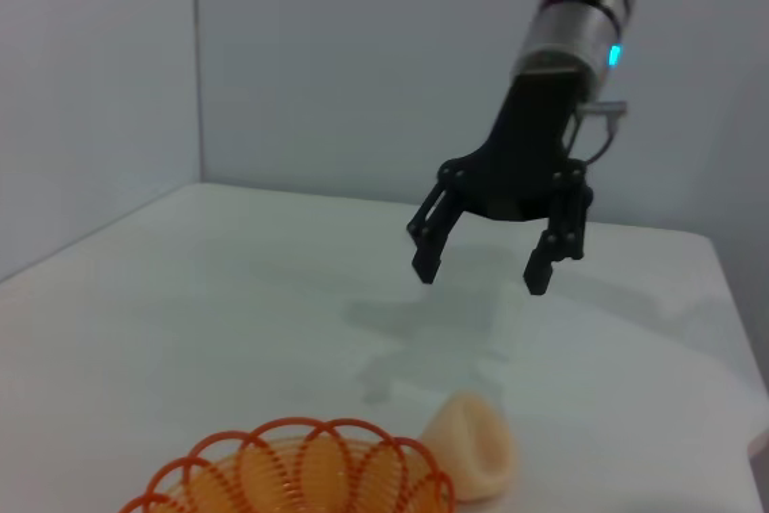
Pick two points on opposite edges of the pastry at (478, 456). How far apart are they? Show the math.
Real size ≈ 5.4 cm
Opposite edges: (445, 402), (501, 493)
Apparent size = √((501 − 445)² + (493 − 402)²) = 107 px
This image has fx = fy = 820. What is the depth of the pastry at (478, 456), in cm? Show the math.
Depth = focal length × real size ÷ apparent size = 820 × 5.4 ÷ 107 = 41.4 cm
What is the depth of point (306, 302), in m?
0.654
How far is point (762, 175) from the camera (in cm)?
78.2
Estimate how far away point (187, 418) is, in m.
0.494
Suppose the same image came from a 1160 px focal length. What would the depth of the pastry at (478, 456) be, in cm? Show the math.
Depth = focal length × real size ÷ apparent size = 1160 × 5.4 ÷ 107 = 58.5 cm
